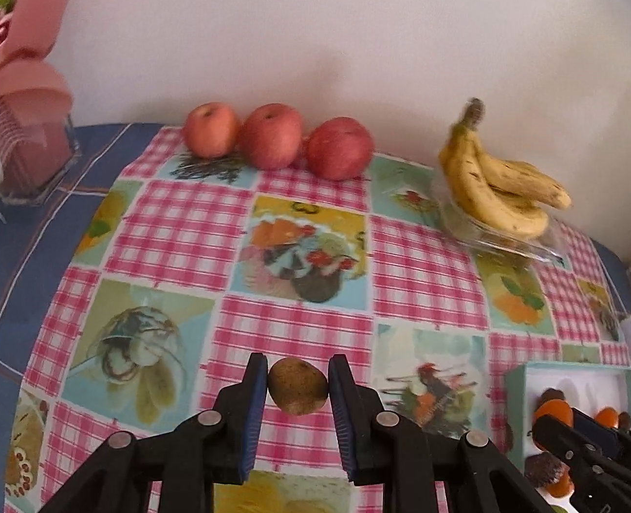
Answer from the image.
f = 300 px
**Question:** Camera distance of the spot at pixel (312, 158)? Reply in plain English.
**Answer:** The camera is separated from the spot at pixel (312, 158) by 12.7 inches.

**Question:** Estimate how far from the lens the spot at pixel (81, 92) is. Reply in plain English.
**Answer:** The picture puts the spot at pixel (81, 92) at a depth of 12.5 inches.

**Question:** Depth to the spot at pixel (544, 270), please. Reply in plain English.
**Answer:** The estimated depth of the spot at pixel (544, 270) from the camera is 13.1 inches.

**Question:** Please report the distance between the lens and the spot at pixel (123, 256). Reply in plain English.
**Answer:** The spot at pixel (123, 256) appears at a camera distance of 9.3 inches.

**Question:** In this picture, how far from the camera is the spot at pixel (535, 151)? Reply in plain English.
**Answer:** The picture puts the spot at pixel (535, 151) at a depth of 13.7 inches.

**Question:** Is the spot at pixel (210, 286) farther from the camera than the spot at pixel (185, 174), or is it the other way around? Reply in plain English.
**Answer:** Of the spot at pixel (210, 286) and the spot at pixel (185, 174), the one sitting further away is the spot at pixel (185, 174).

